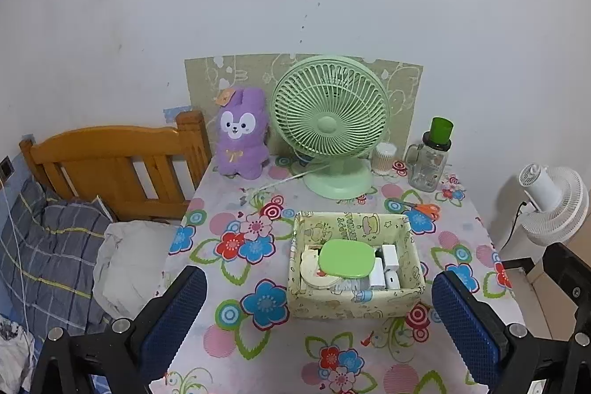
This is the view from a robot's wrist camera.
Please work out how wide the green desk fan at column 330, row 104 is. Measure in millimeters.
About 213 mm, judging by the image.
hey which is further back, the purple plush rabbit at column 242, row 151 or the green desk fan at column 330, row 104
The purple plush rabbit is further.
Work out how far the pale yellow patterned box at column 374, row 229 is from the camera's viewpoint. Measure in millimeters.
476 mm from the camera.
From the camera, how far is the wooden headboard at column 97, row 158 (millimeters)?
Its depth is about 698 mm.
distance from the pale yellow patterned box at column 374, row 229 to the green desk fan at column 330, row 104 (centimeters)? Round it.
Around 23 cm, point to point.
